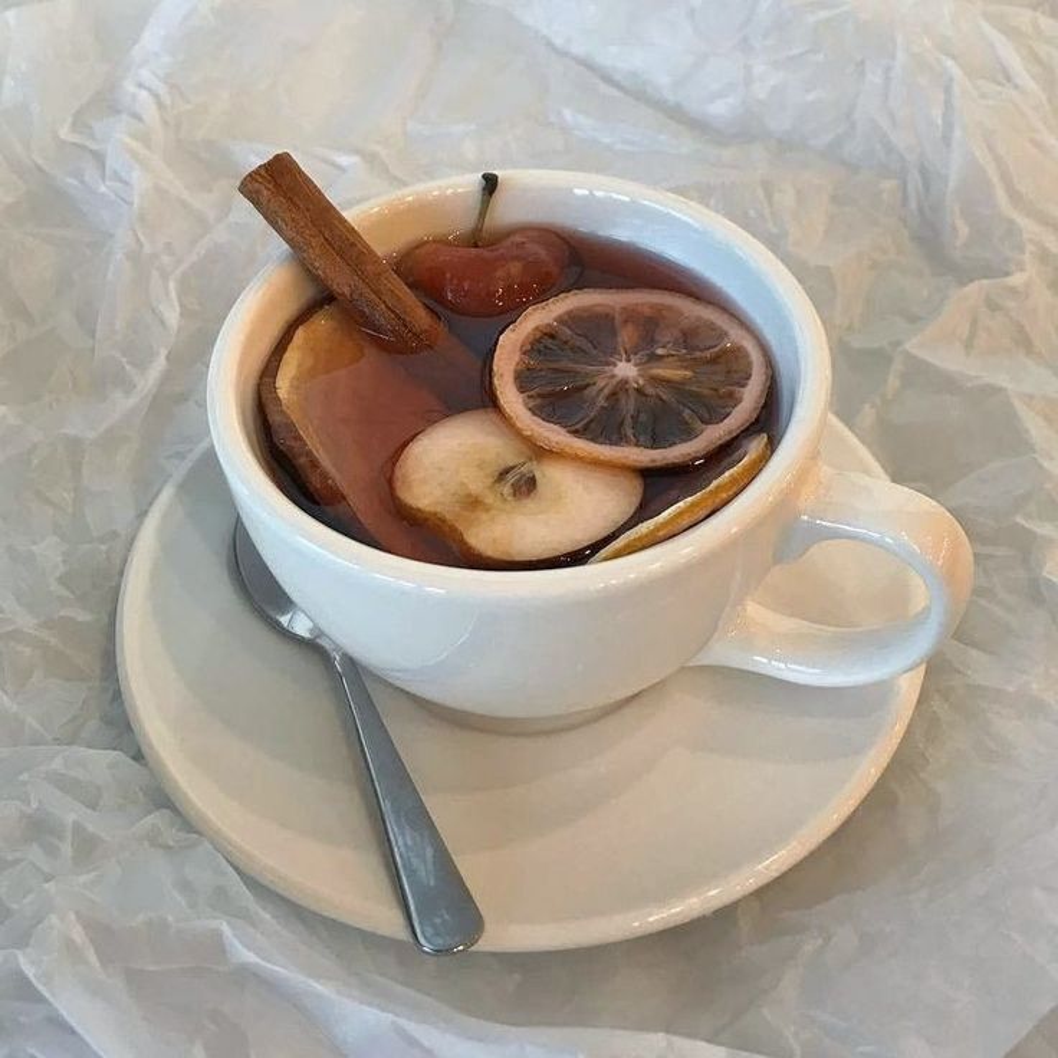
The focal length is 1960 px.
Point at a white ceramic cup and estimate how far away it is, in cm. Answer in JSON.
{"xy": [617, 595], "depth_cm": 32.2}
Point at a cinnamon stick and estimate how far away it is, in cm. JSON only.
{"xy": [339, 255], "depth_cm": 37.5}
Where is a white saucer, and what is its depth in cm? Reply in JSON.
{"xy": [498, 794], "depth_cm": 35.8}
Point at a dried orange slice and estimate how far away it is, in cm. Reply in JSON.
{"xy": [630, 377], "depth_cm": 37.1}
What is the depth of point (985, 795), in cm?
37.2
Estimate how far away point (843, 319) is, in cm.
48.2
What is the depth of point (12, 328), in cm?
46.3
